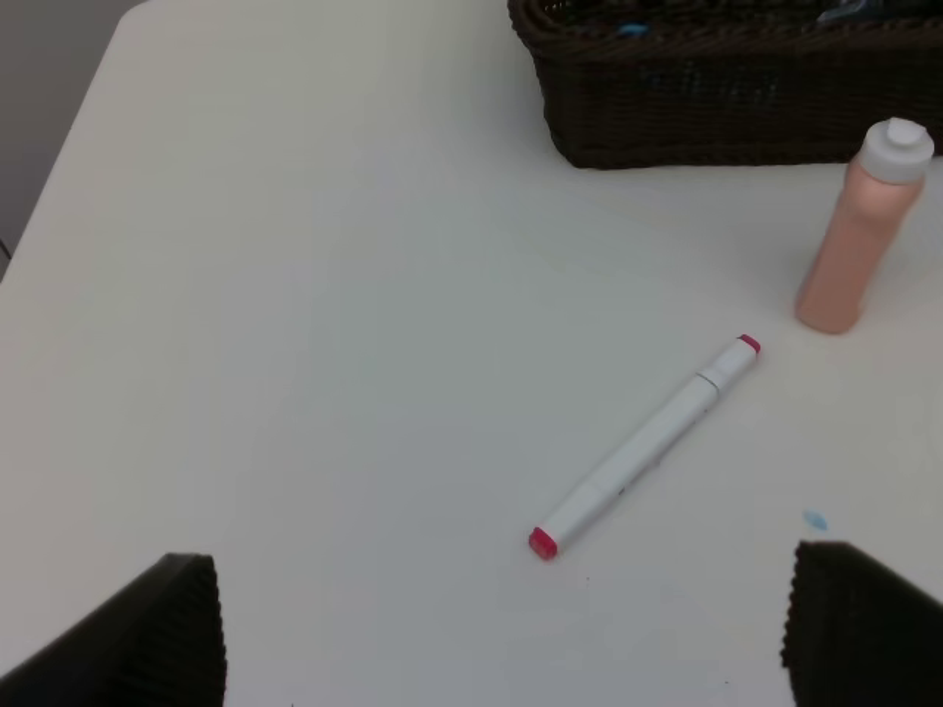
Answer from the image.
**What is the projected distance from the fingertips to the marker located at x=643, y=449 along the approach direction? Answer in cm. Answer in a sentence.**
Counting only the direction the gripper points, the marker located at x=643, y=449 is ahead of the jaw tips by 26.6 cm.

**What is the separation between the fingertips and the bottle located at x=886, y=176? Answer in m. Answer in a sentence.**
The Euclidean distance from the gripper fingertips to the bottle located at x=886, y=176 is 0.343 m.

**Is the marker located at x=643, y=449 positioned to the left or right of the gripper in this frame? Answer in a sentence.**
From the hand's current position, the marker located at x=643, y=449 is to the right.

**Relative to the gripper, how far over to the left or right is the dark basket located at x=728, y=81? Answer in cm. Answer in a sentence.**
The sideways correction needed to align the end effector with the dark basket located at x=728, y=81 is 13.0 cm to the right.

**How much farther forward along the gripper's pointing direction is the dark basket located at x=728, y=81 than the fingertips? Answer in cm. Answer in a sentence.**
Looking down the gripper's axis, the fingertips are behind the dark basket located at x=728, y=81 by 38.8 cm.

